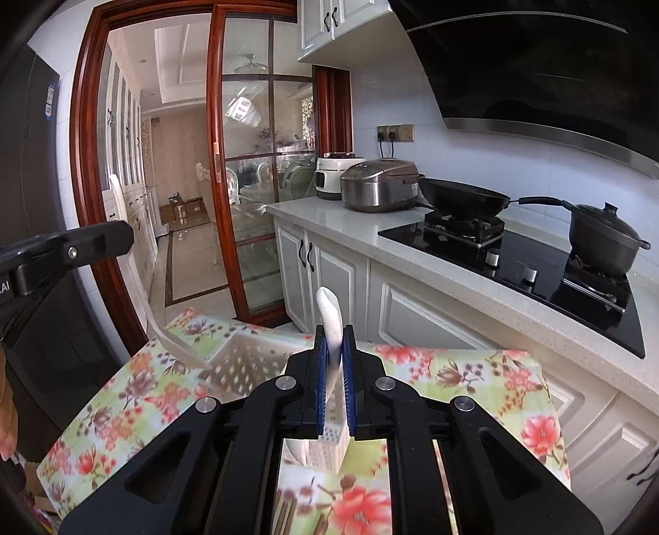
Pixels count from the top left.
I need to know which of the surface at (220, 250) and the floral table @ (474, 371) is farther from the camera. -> surface at (220, 250)
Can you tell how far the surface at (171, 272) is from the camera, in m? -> 2.52
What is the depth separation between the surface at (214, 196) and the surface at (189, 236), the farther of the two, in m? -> 2.53
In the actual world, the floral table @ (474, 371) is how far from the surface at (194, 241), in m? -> 3.95
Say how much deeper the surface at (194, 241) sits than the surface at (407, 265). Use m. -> 2.90
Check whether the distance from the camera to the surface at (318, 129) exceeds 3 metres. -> no
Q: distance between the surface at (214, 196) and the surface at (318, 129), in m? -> 0.75
